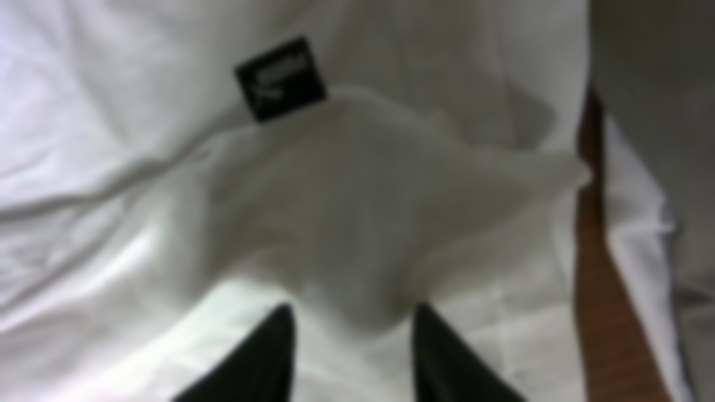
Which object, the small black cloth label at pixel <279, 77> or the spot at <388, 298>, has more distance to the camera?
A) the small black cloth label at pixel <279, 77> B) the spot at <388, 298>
B)
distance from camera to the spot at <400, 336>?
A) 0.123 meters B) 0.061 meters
A)
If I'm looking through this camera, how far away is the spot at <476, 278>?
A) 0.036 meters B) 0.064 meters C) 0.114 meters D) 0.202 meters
C)
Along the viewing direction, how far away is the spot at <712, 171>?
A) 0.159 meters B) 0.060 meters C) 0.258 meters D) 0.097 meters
D)
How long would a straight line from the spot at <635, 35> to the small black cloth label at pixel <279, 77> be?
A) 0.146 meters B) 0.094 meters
B)
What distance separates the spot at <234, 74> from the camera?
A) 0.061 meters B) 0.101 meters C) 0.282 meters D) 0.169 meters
B)
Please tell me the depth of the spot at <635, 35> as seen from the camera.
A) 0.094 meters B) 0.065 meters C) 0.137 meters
A)
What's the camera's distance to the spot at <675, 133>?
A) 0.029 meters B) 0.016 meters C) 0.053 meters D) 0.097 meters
D)
